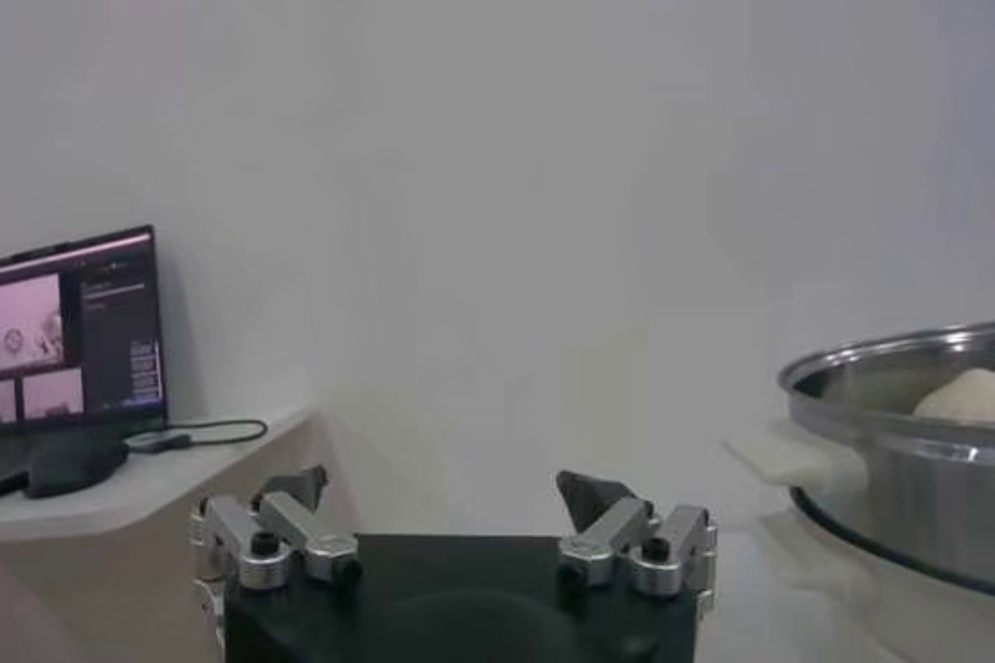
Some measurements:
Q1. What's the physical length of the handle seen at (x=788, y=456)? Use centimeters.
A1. 7.0 centimeters

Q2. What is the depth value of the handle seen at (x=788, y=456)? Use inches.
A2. 12.3 inches

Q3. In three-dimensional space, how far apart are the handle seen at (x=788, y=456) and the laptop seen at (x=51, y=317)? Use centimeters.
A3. 83.8 centimeters

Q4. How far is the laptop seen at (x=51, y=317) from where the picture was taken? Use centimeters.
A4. 78.4 centimeters

